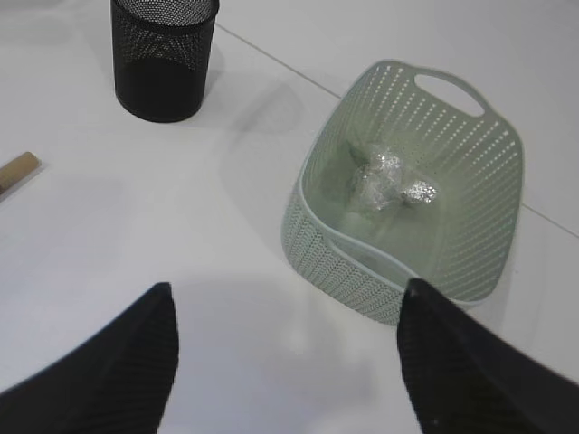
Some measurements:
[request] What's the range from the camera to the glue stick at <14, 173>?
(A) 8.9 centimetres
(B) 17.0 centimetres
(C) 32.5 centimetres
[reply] C
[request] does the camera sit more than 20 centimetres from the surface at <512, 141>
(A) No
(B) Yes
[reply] B
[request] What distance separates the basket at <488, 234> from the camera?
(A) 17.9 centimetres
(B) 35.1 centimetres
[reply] B
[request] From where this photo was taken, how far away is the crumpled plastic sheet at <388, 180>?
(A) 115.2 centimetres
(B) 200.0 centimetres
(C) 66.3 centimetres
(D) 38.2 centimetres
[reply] D
